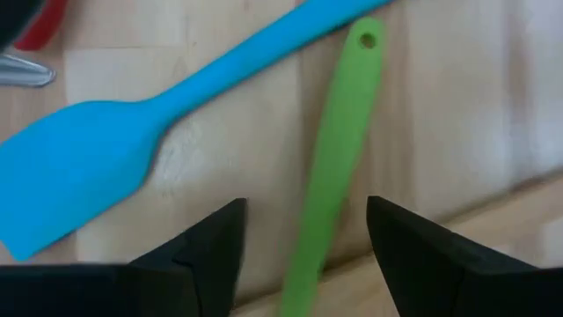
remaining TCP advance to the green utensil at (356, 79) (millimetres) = 14
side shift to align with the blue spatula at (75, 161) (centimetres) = 8.4 left
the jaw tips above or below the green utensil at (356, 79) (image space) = below
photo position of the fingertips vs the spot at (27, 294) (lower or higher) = higher
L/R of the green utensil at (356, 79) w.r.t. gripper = right
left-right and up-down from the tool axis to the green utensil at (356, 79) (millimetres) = 17 right; 48 up
